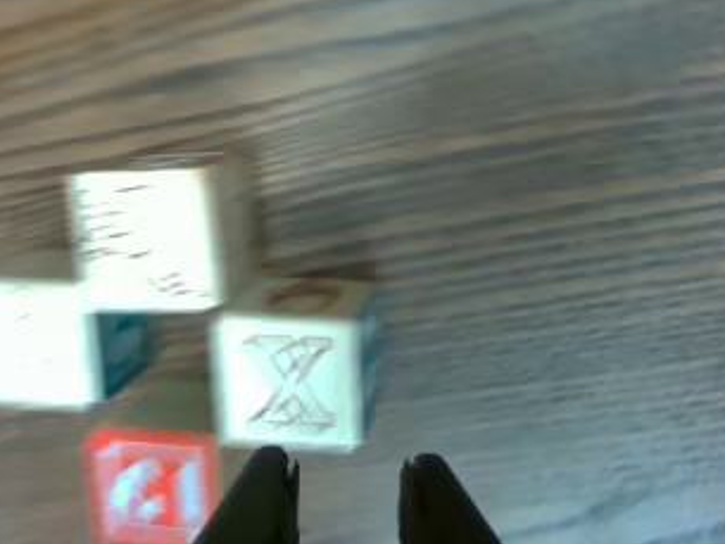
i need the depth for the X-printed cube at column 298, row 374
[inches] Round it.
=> 7 inches
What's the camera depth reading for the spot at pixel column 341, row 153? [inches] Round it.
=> 7 inches
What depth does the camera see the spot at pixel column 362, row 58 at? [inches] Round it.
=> 7 inches
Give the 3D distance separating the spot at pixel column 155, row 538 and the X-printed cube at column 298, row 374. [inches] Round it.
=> 2 inches
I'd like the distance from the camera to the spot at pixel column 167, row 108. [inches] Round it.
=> 7 inches
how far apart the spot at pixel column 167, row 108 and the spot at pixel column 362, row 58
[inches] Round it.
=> 2 inches
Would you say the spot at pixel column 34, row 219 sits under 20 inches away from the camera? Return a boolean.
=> true
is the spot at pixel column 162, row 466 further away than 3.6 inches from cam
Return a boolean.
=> true
